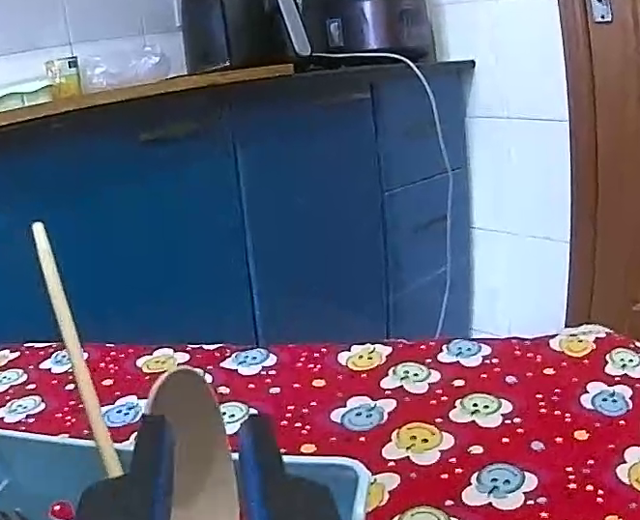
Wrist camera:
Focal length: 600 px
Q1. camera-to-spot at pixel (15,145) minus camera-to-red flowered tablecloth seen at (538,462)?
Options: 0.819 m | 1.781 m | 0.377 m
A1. 0.377 m

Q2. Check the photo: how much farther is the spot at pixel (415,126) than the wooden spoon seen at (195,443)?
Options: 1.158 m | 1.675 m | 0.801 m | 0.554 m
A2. 1.158 m

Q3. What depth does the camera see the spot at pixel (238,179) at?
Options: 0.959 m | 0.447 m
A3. 0.959 m

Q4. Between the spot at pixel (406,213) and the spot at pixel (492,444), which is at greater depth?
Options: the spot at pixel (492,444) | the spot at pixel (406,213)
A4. the spot at pixel (406,213)

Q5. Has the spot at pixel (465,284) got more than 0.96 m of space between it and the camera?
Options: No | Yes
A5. Yes

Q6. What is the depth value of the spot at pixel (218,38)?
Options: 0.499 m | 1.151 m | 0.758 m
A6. 1.151 m

